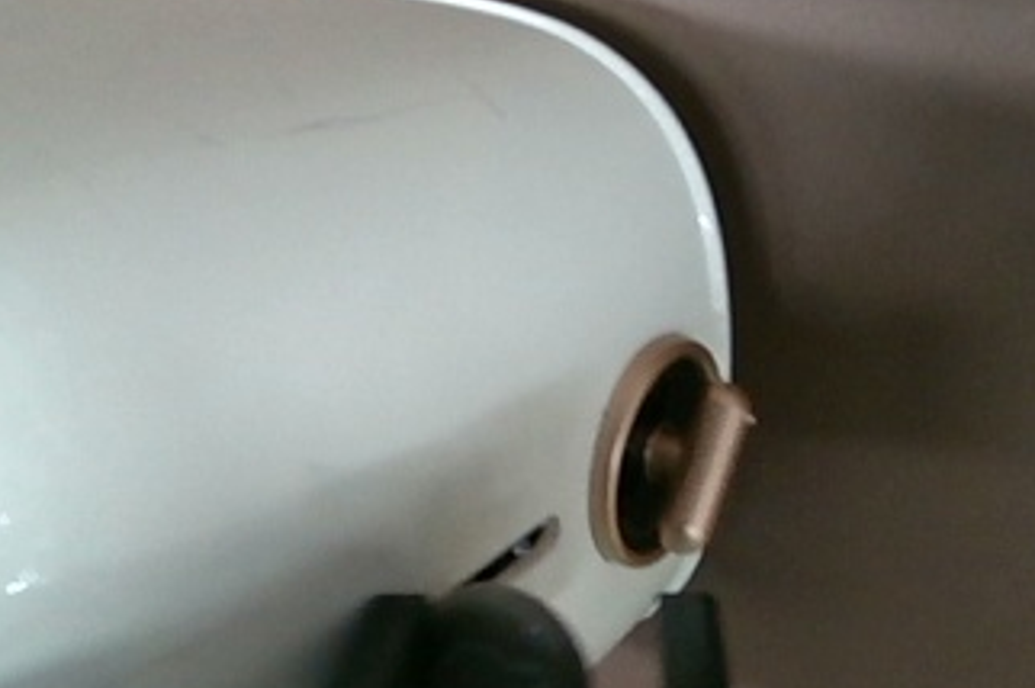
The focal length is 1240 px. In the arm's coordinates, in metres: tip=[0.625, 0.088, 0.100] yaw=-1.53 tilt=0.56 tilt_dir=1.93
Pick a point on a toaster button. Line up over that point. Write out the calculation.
Toaster button: pixel (673, 461)
Spot straight below the gripper: (546, 637)
Gap right in the image ≈ -0.011 m, after correcting for the viewing angle (in raw pixels, the point is right of the landing spot)
Gap up in the image ≈ -0.003 m
Image right, in the arm's axes = (cos(yaw), sin(yaw)) = (cos(-1.53), sin(-1.53)) = (0.041, -0.999)
Image up, in the arm's axes = (-sin(yaw), cos(yaw)) = (0.999, 0.041)
Move = gap right × image right + gap up × image up = -0.011 × (0.041, -0.999) + (-0.003) × (0.999, 0.041) = (-0.003, 0.011) m
Goal = tip + move = (0.625, 0.088) + (-0.003, 0.011) = (0.622, 0.099) m
Length of the move = √((-0.003)² + 0.011²) = 0.011 m
Lined up before the move (within 0.02 m)? 0.011 < 0.02, so yes
